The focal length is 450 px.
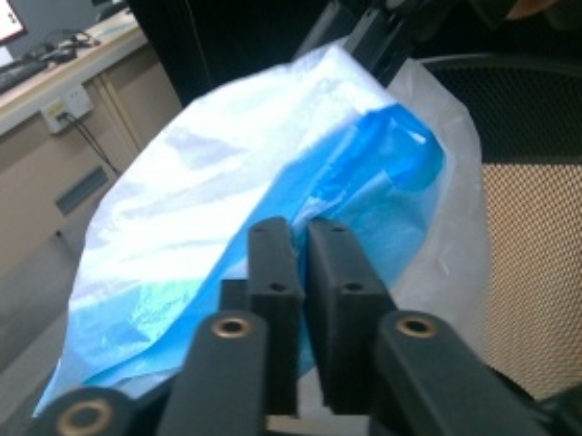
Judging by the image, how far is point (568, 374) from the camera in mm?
411

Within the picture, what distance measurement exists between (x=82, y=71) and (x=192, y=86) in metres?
0.361

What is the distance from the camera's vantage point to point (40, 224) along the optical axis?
4.573ft

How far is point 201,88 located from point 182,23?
0.683 ft

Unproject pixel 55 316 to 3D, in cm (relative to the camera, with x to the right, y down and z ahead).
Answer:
(-88.0, 36.6, 160.2)

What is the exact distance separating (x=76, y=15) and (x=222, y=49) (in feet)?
12.047

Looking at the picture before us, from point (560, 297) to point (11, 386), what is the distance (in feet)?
5.093

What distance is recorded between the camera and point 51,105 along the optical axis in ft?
4.447

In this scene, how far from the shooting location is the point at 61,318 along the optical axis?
158.3 cm

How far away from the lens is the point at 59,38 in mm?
1722

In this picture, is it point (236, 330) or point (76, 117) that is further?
point (76, 117)

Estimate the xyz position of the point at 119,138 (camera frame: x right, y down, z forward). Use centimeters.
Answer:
(-62.1, -28.6, 159.4)

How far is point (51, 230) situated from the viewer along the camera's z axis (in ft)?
4.683

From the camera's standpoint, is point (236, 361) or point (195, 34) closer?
point (236, 361)

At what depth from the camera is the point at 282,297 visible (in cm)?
8.0

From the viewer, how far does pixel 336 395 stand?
84 mm

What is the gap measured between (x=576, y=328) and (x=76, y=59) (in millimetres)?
1559

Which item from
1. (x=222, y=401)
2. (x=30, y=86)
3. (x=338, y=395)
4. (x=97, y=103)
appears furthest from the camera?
(x=97, y=103)

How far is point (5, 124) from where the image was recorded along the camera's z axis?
1.250m

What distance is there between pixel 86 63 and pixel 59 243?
3.119 ft

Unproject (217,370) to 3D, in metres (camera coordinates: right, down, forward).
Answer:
(-0.010, 0.021, 0.061)

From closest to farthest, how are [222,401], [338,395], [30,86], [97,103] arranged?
[222,401] < [338,395] < [30,86] < [97,103]

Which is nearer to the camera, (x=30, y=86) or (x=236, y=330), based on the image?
(x=236, y=330)
